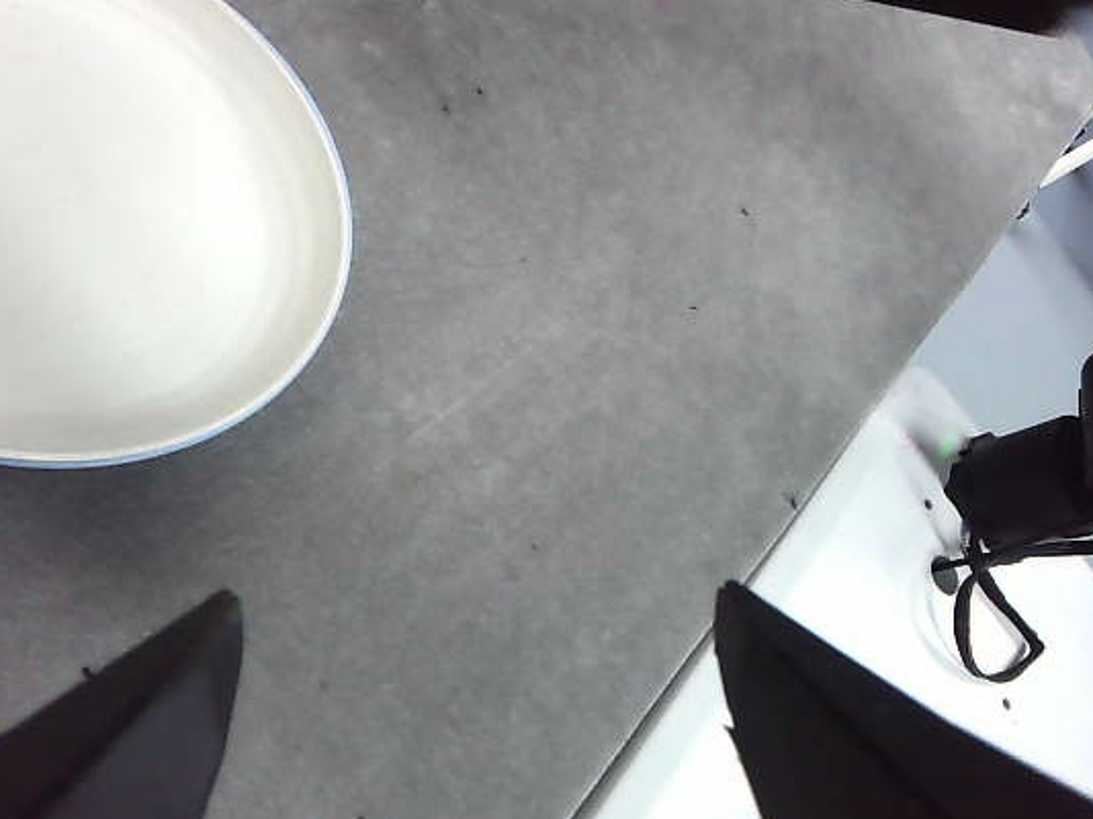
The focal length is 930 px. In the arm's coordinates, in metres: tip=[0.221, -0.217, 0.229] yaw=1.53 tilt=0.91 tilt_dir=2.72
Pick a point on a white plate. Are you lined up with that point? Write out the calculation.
White plate: pixel (82, 195)
Spot straight below the gripper: (202, 752)
Offset right in the image: about -0.067 m
Offset up in the image: about 0.172 m
Image right, in the arm's axes = (cos(yaw), sin(yaw)) = (cos(1.53), sin(1.53)) = (0.041, 0.999)
Image up, in the arm's axes = (-sin(yaw), cos(yaw)) = (-0.999, 0.041)
Move = offset right * image right + offset up * image up = -0.067 * (0.041, 0.999) + 0.172 * (-0.999, 0.041) = (-0.175, -0.060) m
Target = tip + move = (0.221, -0.217) + (-0.175, -0.060) = (0.046, -0.277) m
Distance to move = sqrt((-0.175)^2 + (-0.060)^2) = 0.185 m
Lined up (within 0.02 m)? 0.185 >= 0.02, so no
